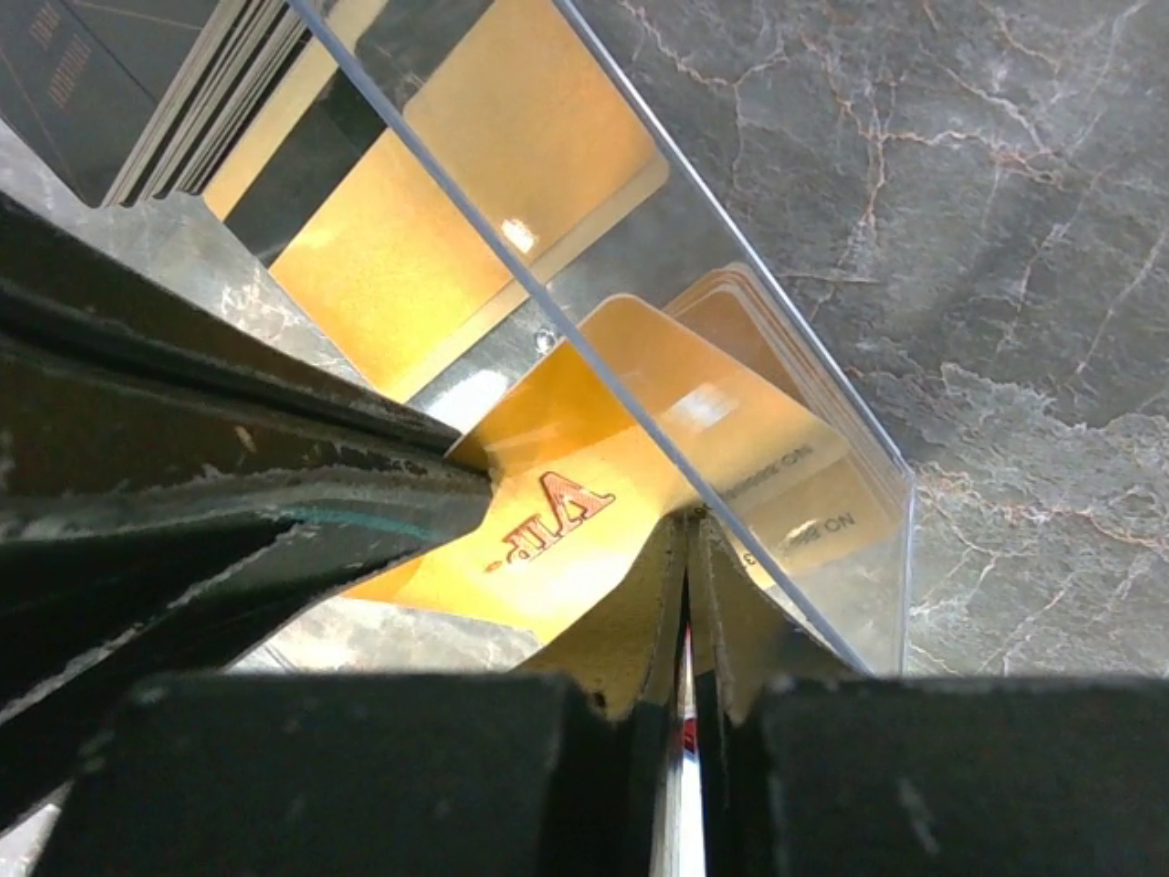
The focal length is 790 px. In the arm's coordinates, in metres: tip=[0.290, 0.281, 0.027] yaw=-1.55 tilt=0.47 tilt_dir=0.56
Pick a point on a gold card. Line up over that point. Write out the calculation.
Gold card: pixel (589, 485)
Where the gripper would land: (714, 480)
Error right in the picture ≈ -0.016 m
Error up in the picture ≈ 0.013 m
Picture right, in the arm's axes = (cos(yaw), sin(yaw)) = (cos(-1.55), sin(-1.55)) = (0.021, -1.000)
Picture up, in the arm's axes = (-sin(yaw), cos(yaw)) = (1.000, 0.021)
Move = error right * picture right + error up * picture up = -0.016 * (0.021, -1.000) + 0.013 * (1.000, 0.021) = (0.013, 0.016) m
Target = tip + move = (0.290, 0.281) + (0.013, 0.016) = (0.303, 0.297) m
Length of the move = sqrt(0.013^2 + 0.016^2) = 0.021 m
Already lined up (within 0.02 m)? 0.021 >= 0.02, so no
